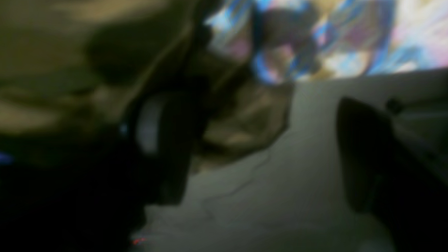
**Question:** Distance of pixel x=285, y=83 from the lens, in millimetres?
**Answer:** 171 mm

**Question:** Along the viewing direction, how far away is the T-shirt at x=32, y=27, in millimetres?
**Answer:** 132 mm

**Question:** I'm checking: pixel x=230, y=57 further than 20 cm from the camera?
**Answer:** no

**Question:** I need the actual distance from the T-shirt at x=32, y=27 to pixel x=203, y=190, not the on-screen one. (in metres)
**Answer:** 0.14 m

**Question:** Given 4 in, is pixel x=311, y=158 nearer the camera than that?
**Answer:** no

